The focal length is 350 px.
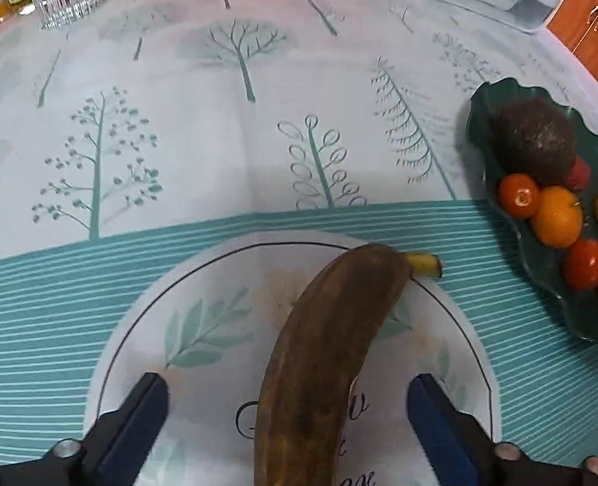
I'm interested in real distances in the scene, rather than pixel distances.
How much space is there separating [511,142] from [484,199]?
43 millimetres

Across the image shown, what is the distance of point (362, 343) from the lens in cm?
12.5

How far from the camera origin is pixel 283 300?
6.25 inches

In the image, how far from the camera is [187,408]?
0.13 meters

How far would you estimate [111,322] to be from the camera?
14.3 centimetres

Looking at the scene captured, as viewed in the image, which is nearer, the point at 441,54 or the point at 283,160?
the point at 283,160

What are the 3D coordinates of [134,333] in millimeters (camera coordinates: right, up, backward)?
(-75, -40, -142)

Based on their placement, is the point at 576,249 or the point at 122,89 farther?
the point at 122,89

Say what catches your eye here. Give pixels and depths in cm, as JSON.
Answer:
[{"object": "tablecloth", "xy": [194, 140], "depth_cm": 19.6}, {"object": "green plate", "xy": [484, 150], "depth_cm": 19.0}, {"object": "banana", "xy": [319, 395], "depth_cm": 11.1}]

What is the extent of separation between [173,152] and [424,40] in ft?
0.89

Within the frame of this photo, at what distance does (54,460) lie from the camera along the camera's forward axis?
5.5 centimetres

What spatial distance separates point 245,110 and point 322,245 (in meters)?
0.10

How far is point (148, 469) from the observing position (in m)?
0.12

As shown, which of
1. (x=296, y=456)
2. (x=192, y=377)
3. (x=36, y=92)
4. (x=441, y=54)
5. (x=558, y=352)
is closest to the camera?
(x=296, y=456)

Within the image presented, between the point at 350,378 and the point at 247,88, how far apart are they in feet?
0.63

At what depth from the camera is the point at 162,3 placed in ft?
0.93

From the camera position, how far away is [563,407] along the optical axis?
14.9cm

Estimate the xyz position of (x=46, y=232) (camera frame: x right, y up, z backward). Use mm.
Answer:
(-140, 10, -158)
